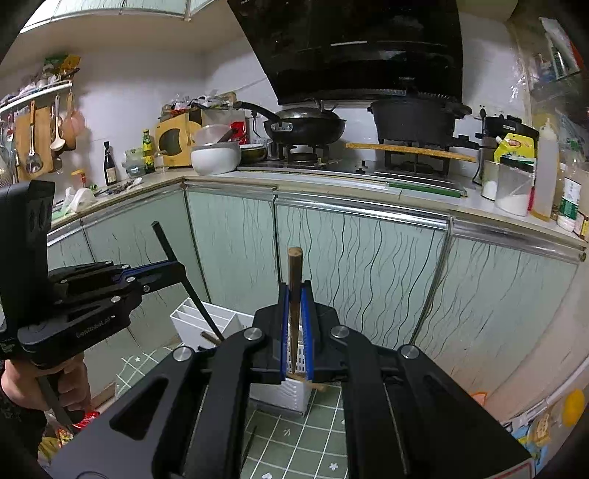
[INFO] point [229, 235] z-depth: 776 mm
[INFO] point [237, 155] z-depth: 764 mm
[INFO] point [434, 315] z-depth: 456 mm
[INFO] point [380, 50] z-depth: 596 mm
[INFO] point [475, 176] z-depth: 663 mm
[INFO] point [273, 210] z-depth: 630 mm
